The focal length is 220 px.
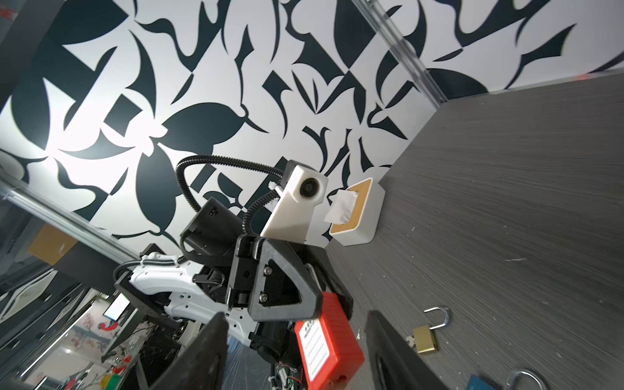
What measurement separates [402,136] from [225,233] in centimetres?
72.4

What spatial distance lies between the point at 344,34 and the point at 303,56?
0.470ft

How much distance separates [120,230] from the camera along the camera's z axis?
0.689m

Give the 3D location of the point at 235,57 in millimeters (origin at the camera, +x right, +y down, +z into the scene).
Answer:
(-181, -379, 629)

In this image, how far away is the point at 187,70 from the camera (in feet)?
2.021

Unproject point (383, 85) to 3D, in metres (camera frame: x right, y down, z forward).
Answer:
(0.279, -0.346, 0.719)

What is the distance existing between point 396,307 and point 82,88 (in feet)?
2.993

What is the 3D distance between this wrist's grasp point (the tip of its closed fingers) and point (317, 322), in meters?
0.055

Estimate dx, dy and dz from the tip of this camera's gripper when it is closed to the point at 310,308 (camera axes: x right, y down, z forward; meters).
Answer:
(0.009, 0.017, 0.048)

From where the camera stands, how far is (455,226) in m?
0.415

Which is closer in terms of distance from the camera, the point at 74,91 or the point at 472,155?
the point at 472,155

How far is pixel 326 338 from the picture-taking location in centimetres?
13.0

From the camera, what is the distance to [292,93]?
67.8cm

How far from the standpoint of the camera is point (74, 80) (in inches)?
22.70

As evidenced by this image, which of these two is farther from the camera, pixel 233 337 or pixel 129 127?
pixel 129 127

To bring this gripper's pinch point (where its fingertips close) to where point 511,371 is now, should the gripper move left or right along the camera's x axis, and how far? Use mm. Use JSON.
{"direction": "right", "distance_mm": 248}

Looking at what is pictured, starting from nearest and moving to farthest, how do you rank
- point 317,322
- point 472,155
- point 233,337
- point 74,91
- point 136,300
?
point 233,337 < point 317,322 < point 136,300 < point 472,155 < point 74,91

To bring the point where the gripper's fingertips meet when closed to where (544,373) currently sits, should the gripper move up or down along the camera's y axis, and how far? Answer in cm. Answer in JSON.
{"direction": "down", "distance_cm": 12.7}

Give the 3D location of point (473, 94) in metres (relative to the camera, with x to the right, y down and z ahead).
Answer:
(0.510, -0.281, 0.634)

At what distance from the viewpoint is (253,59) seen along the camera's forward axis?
63.8 cm

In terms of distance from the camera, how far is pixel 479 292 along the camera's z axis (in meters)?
0.324

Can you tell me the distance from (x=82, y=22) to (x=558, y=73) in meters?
1.095

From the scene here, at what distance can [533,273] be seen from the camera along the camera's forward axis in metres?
0.290

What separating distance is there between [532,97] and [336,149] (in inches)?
18.20

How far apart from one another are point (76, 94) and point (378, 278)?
888 millimetres

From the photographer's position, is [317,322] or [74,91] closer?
[317,322]

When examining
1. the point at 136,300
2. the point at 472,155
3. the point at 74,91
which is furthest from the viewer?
the point at 74,91
